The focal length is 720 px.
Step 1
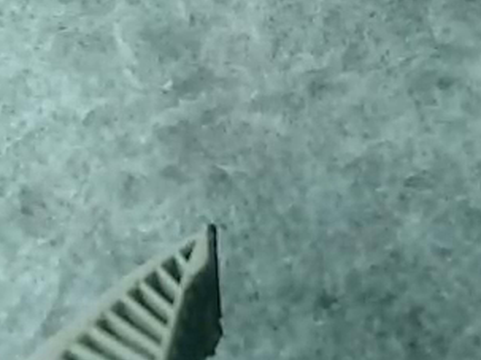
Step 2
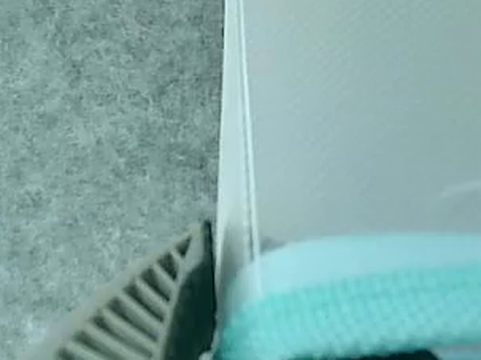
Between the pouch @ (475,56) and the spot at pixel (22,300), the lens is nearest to the pouch @ (475,56).
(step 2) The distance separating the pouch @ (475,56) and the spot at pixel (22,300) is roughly 15 cm.
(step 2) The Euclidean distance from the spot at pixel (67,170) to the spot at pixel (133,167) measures 2 cm.
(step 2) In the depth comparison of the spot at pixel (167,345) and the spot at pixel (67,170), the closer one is the spot at pixel (167,345).
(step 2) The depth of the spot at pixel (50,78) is 23 cm.
